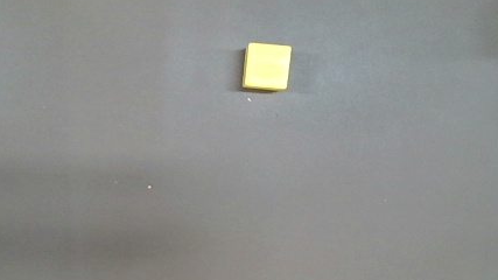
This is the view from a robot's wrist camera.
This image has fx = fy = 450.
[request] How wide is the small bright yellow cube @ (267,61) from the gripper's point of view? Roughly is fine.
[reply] roughly 51 mm
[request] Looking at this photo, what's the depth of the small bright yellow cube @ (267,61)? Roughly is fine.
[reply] roughly 516 mm
